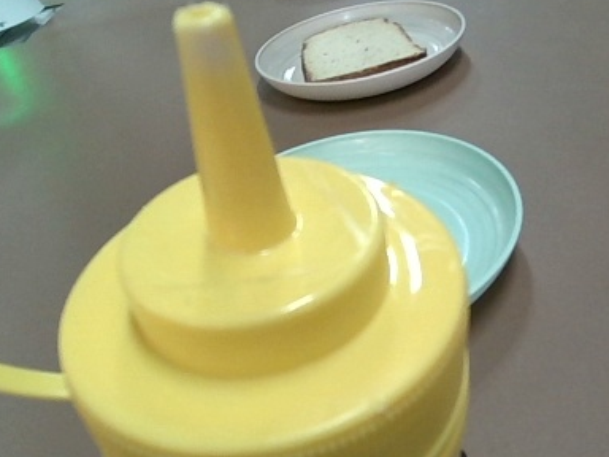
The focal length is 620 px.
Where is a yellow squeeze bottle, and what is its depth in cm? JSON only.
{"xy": [262, 338], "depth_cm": 7.8}
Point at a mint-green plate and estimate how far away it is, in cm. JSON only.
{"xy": [455, 176], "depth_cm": 38.5}
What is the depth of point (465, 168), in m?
0.381
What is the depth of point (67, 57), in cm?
78.0
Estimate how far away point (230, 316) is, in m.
0.077
